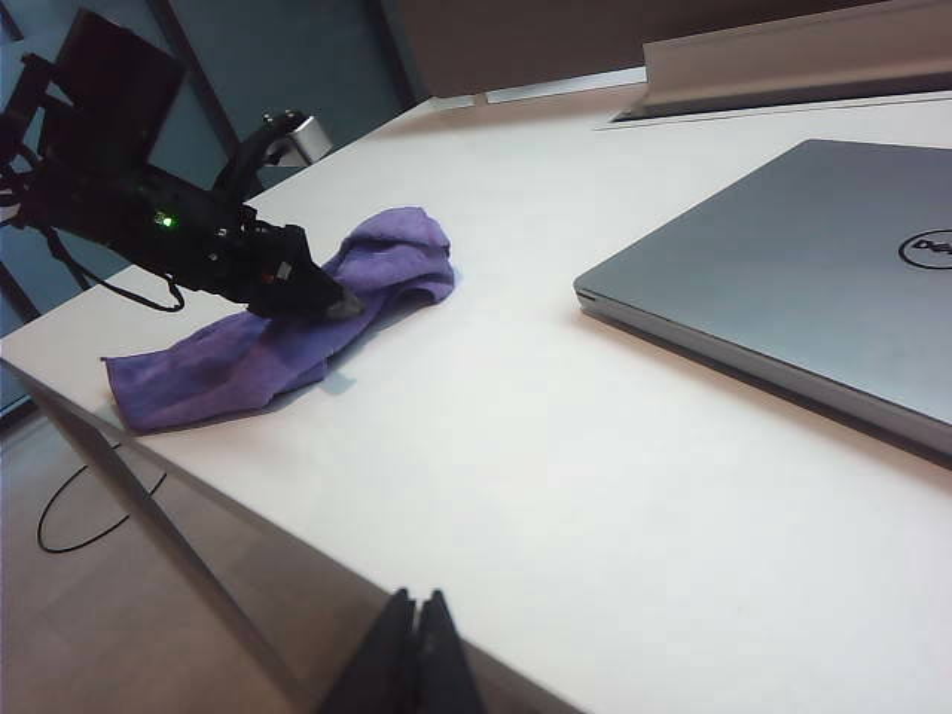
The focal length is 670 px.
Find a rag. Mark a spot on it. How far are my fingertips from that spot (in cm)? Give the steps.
Where the fingertips would meet: pixel (421, 618), depth ≈ 9.6 cm
Rag: pixel (225, 363), depth ≈ 50.1 cm
Ahead = object depth − fingertip depth = 50.1 − 9.6 = 40.5 cm
Right of the fingertips ≈ -18.3 cm
Down from the fingertips ≈ -3.1 cm
Straight-line distance = √(ahead² + right² + down²) = √(40.5² + (-18.3)² + (-3.1)²) = 44.6 cm
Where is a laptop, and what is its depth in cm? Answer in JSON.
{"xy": [803, 284], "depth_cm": 34.6}
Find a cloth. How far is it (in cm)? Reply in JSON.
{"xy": [305, 345], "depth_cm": 46.6}
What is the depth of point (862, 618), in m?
0.217
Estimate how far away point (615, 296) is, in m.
0.396
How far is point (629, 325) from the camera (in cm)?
39.6
